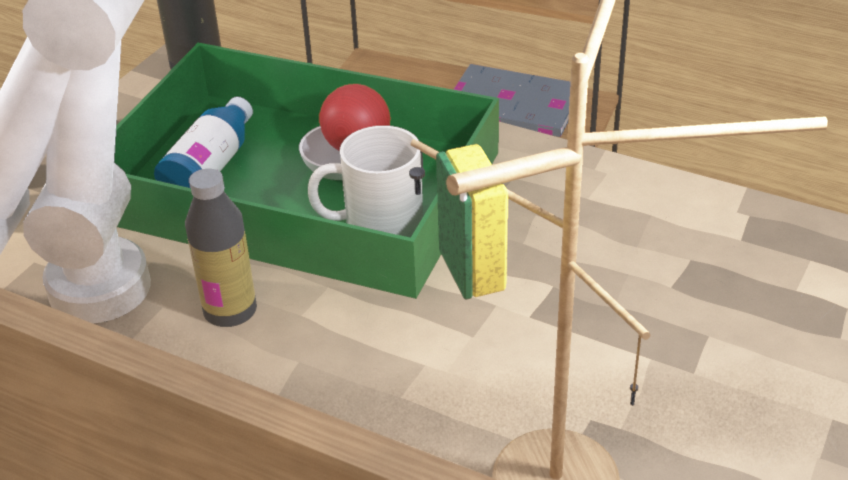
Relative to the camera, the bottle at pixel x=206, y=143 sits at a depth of 134 centimeters.
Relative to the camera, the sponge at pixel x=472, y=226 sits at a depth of 79 centimeters.
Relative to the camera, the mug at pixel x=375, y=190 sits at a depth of 122 centimeters.
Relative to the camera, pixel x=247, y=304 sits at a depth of 119 centimeters.
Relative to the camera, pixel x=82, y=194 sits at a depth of 113 centimeters.
